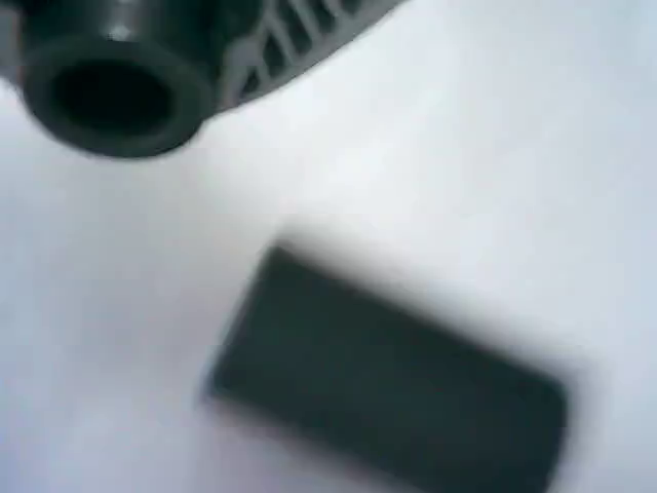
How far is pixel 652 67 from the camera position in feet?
0.398

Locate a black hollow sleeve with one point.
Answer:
[113,99]
